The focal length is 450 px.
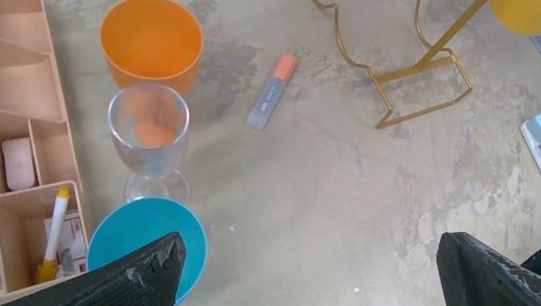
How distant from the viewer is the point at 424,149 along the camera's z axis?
2.026ft

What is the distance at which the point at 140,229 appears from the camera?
1.197 feet

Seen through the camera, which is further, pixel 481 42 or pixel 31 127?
pixel 481 42

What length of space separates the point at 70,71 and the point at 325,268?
1.226 feet

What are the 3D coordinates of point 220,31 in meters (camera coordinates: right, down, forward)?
(-0.063, -0.160, 0.618)

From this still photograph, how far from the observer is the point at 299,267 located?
1.726 ft

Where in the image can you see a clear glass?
(149, 135)

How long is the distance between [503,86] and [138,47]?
0.558 m

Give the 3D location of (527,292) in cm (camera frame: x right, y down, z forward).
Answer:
(5.4, 3.0, 8.7)

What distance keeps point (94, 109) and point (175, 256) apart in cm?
44.2

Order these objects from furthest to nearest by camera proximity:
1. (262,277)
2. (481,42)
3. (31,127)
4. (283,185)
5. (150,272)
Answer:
1. (481,42)
2. (283,185)
3. (262,277)
4. (31,127)
5. (150,272)

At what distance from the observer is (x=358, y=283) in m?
0.532

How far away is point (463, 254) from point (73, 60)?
54.3cm

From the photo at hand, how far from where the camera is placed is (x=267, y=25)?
25.09 inches

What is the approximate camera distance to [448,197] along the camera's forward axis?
59.7cm

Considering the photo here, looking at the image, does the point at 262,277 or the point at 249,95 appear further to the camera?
the point at 249,95

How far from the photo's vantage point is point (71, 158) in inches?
19.86

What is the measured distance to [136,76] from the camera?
1.276 ft
